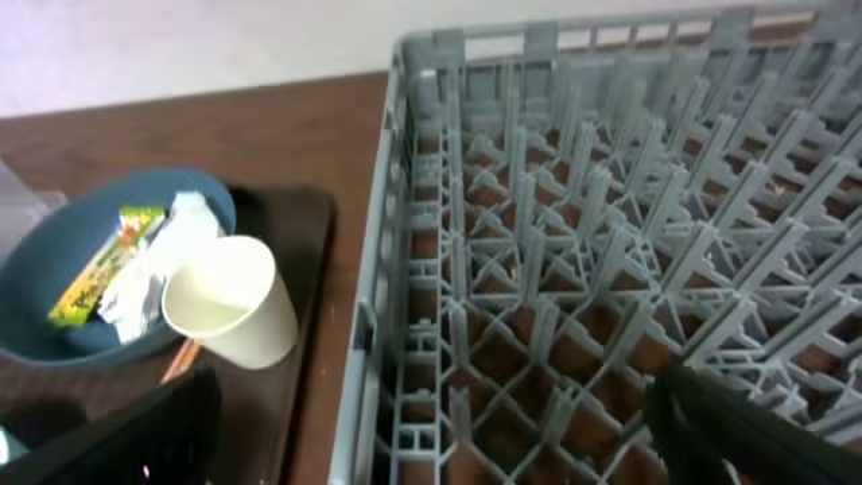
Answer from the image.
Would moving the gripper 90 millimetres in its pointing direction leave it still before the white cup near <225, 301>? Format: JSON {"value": true}
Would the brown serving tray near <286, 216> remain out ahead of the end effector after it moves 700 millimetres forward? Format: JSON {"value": false}
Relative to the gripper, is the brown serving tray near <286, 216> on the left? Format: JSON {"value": true}
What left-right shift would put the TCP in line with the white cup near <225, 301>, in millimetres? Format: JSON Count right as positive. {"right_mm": -150}
